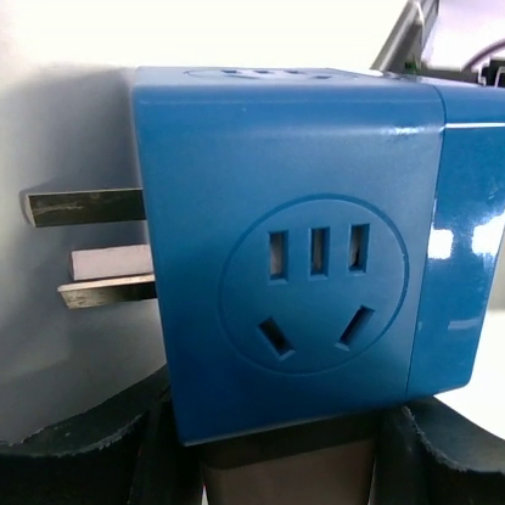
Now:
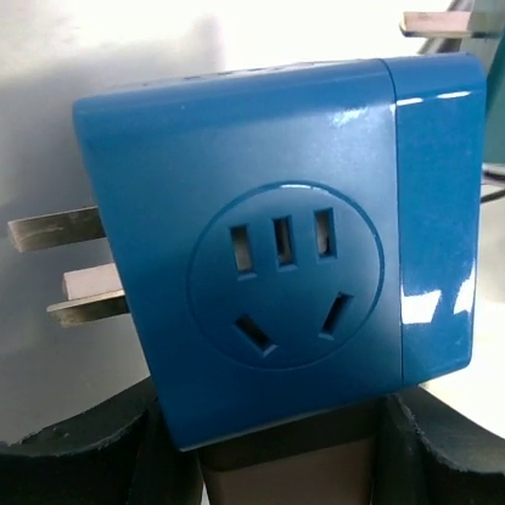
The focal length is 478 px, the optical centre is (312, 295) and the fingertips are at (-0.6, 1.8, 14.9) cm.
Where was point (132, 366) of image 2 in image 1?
[137, 365]
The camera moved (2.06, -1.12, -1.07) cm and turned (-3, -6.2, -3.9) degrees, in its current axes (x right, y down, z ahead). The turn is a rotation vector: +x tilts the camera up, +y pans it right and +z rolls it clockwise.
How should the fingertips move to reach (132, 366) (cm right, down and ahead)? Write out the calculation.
In image 1: (137, 365)
Lens distortion: small
Without the rotation = (137, 365) rotated by (3, 6.2, 3.9) degrees = (191, 328)
Parallax in x = 191 - 132 = 59 px
Pixels from centre = 191 - 312 = -121 px
Depth = (focal length * move right - pixels from centre * move ahead) / parallax = (478 * 2.06 - (-121) * (-1.07)) / 59 = (984.68 - 129.47) / 59 = 855.21 / 59 = 14.5 cm
Right of the camera = (x - centre x) * depth / focal length = (132 - 312) * 14.5 / 478 = -5.5 cm
Down from the camera = (y - centre y) * depth / focal length = (366 - 295) * 14.5 / 478 = 2.2 cm
From the fingertips = (right, down, depth) - fingertips = (-5.5, 2.2, 14.5) - (-0.6, 1.8, 14.9) = (-4.9, 0.4, -0.4) cm
Between the fingers? maybe
